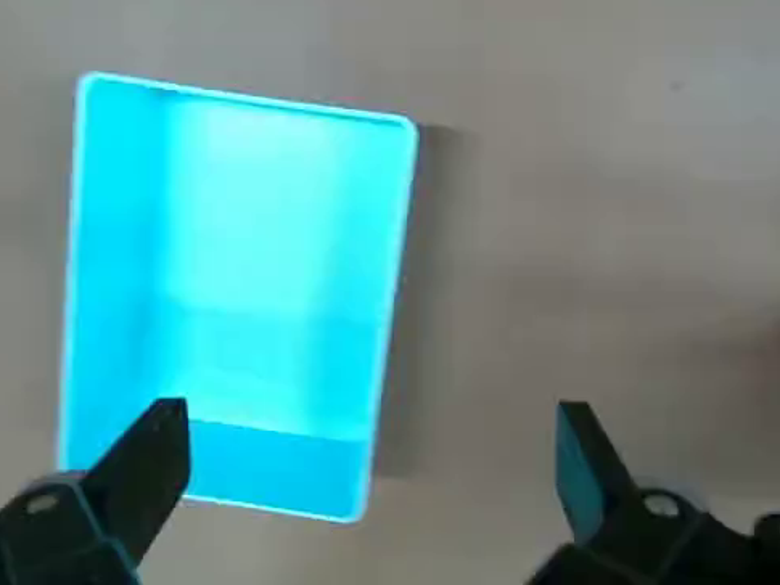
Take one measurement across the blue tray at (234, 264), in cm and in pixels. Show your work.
Physical size ≈ 33.7 cm
Edges: (193, 497), (250, 97)
Size in pixels = √((250 - 193)² + (497 - 97)²) = 404 px
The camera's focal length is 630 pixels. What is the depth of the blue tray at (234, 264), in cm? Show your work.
Distance from the camera = focal length · physical size / size in pixels = 630 · 33.7 / 404 = 52.6 cm
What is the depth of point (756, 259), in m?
0.549
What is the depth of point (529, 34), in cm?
52.5
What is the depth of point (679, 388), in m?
0.570
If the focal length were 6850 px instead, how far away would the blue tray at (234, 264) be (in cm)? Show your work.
Distance from the camera = focal length · physical size / size in pixels = 6850 · 33.7 / 404 = 571.4 cm
